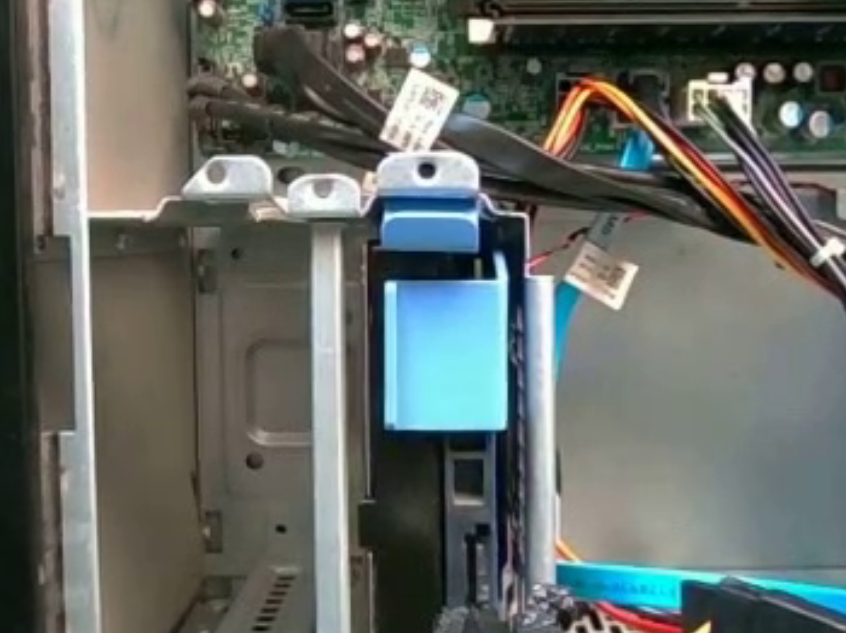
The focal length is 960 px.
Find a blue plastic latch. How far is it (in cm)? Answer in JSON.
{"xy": [448, 327], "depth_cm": 16.4}
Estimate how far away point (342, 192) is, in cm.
16.3
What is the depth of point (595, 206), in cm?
25.1
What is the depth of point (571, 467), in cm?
32.6
